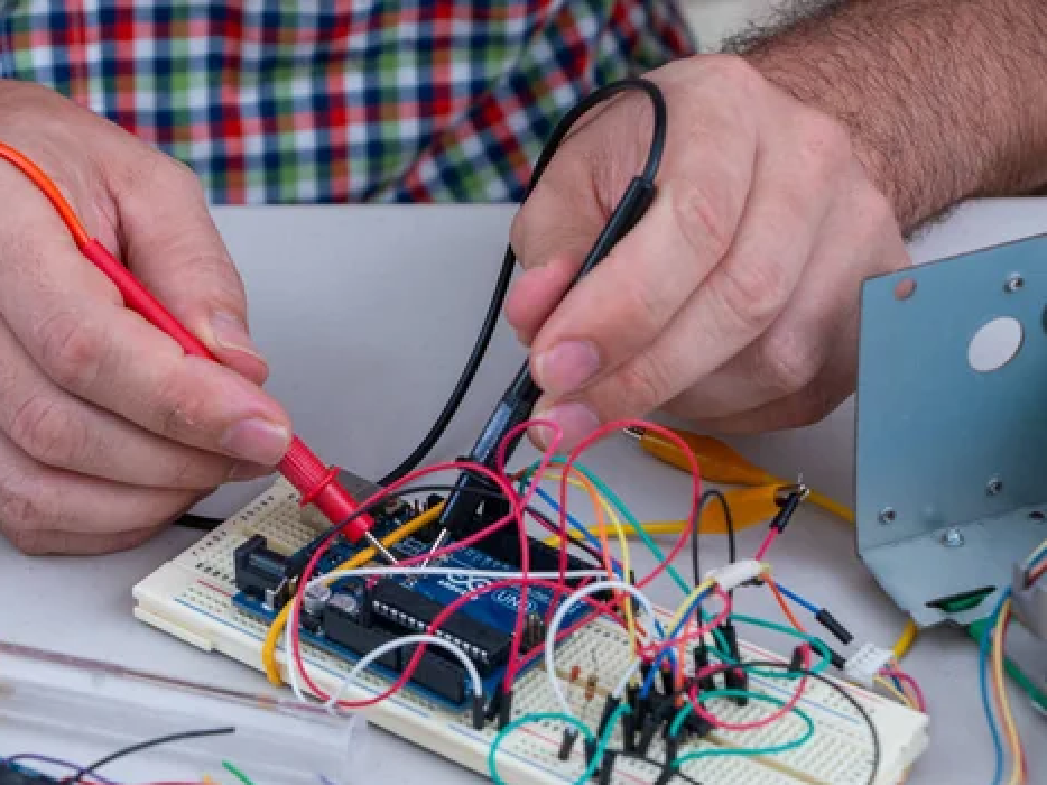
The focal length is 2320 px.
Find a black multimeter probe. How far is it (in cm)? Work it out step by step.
Location: (525, 384)
Opposite edges: (436, 546), (646, 84)
Apparent span = √((646 − 436)² + (546 − 84)²) = 507 px
True span ≈ 11.3 cm
Distance = focal length × true span / apparent span = 2320 × 11.3 / 507 = 51.7 cm
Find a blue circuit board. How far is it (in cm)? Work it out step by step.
Location: (440, 593)
Opposite edges: (234, 597), (584, 611)
Apparent span = √((584 − 234)² + (611 − 597)²) = 350 px
True span ≈ 7.5 cm
Distance = focal length × true span / apparent span = 2320 × 7.5 / 350 = 49.7 cm
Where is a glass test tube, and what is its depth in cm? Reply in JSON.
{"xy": [146, 709], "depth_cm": 48.3}
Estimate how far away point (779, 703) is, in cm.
47.6
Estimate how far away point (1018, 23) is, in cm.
70.2
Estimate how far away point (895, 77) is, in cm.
66.5
